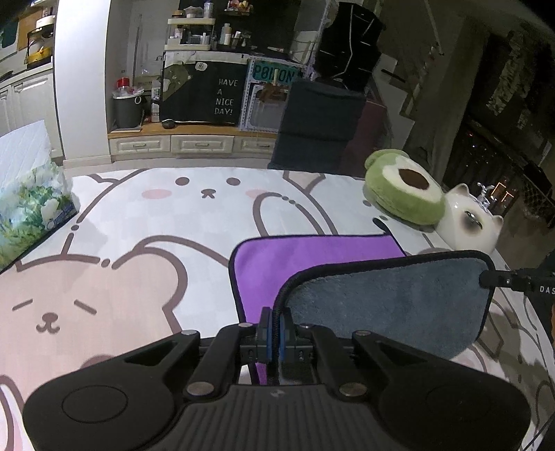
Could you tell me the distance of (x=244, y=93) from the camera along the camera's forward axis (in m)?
1.61

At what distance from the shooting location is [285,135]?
1.04 metres

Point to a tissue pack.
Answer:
(28, 207)

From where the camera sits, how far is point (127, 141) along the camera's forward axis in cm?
158.2

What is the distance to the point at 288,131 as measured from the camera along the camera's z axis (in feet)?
3.39

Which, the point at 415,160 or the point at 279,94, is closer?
the point at 279,94

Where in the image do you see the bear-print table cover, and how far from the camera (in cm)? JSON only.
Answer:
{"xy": [139, 242], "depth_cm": 30.3}

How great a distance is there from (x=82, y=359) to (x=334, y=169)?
1.31 meters

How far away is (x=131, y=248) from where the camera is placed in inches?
11.60

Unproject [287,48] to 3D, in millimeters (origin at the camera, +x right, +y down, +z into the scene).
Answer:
(85, -1724, 1669)

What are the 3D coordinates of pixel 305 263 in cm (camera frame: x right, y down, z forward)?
(3.6, 1.3, 33.4)

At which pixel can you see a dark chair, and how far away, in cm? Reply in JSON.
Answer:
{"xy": [319, 128], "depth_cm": 105.7}

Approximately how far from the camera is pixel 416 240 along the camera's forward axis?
0.44 meters

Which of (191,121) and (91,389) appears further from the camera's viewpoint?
(191,121)

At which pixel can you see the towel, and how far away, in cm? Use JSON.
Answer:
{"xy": [312, 256], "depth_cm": 34.7}

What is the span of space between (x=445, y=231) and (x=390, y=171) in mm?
180

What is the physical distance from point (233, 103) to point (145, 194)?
1674 millimetres

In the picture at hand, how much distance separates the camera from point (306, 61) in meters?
1.50

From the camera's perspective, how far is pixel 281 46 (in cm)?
165.0

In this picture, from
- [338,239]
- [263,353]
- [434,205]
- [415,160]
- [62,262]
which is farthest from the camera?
[415,160]

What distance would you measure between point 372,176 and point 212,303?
370 mm
